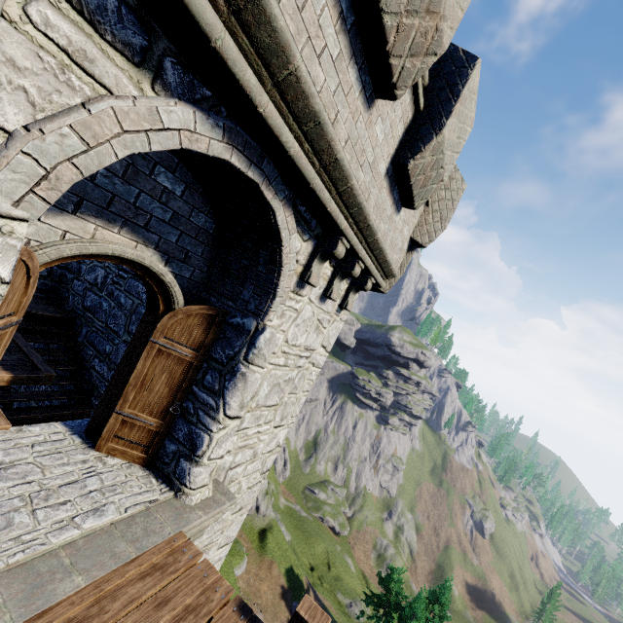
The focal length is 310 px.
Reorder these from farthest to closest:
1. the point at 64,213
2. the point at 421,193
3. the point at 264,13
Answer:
the point at 421,193, the point at 64,213, the point at 264,13

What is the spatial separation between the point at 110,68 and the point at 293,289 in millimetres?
3255

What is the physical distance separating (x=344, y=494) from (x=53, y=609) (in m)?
77.6

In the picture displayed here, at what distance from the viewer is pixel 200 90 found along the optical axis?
7.90ft

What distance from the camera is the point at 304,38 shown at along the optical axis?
7.89 feet

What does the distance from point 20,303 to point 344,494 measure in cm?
7871

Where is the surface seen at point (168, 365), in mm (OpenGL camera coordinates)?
(-2103, -797, -4594)

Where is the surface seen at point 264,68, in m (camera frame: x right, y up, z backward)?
(-0.35, 1.82, -2.34)

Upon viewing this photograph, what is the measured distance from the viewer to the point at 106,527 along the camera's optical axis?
3529 millimetres

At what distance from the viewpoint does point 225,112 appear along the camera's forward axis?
2656 mm

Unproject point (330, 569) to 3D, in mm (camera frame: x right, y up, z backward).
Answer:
(3121, -42496, -51219)

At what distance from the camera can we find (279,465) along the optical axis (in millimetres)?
64500

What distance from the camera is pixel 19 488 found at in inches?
136

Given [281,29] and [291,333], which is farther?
[291,333]

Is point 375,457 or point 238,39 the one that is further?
point 375,457

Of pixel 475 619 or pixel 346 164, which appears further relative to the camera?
pixel 475 619

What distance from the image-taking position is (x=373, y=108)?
3.62 m

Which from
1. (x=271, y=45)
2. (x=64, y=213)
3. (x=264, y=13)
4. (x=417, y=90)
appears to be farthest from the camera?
(x=417, y=90)

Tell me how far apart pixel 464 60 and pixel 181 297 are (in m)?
5.30

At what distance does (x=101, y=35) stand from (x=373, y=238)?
4141 mm

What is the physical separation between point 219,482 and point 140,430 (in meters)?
1.57

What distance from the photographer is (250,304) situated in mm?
4551

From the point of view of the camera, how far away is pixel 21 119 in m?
1.70
